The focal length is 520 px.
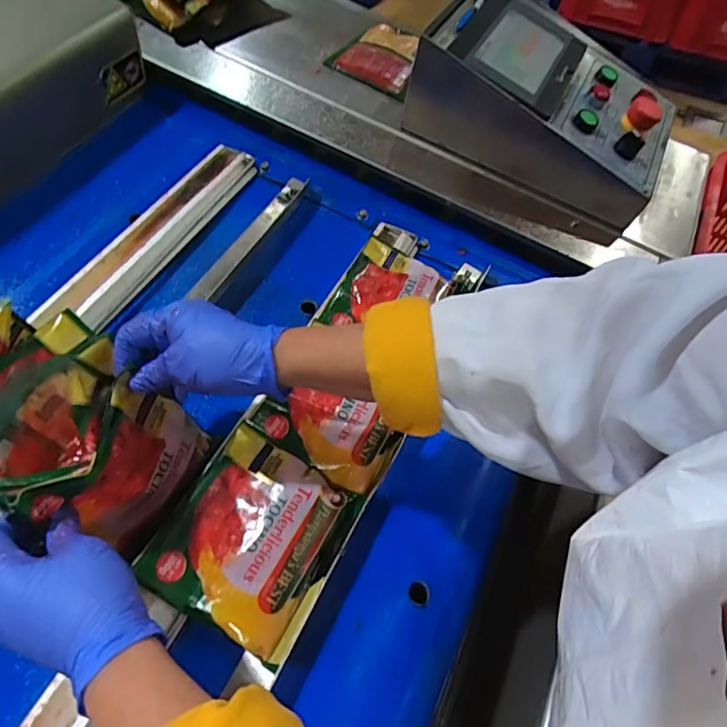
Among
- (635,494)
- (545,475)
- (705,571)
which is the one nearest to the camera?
(705,571)

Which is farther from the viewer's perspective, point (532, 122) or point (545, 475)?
point (532, 122)

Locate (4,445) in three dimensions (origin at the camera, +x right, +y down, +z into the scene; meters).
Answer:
(-0.253, 0.058, 0.364)

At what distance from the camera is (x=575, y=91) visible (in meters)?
0.616

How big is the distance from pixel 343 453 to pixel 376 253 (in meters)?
0.241

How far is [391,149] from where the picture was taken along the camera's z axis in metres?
0.650

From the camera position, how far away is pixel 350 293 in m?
0.556

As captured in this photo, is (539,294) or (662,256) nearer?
(539,294)

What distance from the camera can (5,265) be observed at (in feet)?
1.744

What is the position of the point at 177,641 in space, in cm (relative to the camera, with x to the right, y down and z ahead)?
(-13.8, 20.7, 38.3)

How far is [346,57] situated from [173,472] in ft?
1.982

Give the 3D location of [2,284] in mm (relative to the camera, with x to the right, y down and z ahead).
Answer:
(-367, -80, 523)

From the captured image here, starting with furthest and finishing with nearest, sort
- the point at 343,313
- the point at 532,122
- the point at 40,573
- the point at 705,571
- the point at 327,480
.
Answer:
the point at 532,122 > the point at 343,313 > the point at 327,480 > the point at 40,573 > the point at 705,571

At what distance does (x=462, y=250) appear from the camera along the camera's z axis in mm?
635

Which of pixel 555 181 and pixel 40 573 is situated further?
pixel 555 181

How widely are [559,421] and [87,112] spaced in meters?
0.648

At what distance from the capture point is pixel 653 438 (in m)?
0.274

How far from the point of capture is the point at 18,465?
371mm

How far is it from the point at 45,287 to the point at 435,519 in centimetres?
45.9

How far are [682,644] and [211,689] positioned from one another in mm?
336

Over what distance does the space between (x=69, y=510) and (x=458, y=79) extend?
57.9 cm

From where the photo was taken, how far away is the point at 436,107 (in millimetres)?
644

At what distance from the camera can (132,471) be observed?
36.8 cm
